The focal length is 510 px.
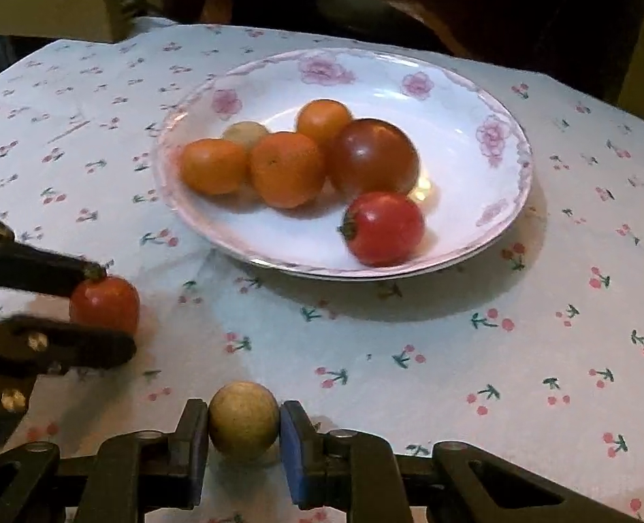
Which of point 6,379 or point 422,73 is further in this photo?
point 422,73

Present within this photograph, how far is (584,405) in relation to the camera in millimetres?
173

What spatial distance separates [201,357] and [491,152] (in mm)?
169

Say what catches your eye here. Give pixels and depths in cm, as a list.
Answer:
- white flowered plate (460,83): 26.3 cm
- small round tan fruit (244,429): 13.0 cm
- cherry-print cloth (549,356): 18.8 cm

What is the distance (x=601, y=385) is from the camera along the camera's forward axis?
0.583 feet

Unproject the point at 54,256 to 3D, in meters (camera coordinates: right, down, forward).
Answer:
(-0.095, -0.003, 0.162)

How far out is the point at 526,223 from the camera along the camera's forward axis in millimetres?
237

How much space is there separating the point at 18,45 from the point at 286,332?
67.4cm

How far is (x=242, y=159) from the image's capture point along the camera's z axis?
0.218 m

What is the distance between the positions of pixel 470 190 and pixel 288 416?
0.155m

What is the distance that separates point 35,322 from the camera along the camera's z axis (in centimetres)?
13.4

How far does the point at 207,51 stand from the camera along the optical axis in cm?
35.8

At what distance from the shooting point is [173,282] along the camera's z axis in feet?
0.693

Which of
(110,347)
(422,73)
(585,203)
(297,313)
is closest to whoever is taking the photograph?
(110,347)

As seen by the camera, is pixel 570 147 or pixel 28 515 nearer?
pixel 28 515

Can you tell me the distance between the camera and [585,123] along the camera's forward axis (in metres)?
0.294

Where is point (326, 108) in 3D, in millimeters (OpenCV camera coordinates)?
(3, -74, 236)

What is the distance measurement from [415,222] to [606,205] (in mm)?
135
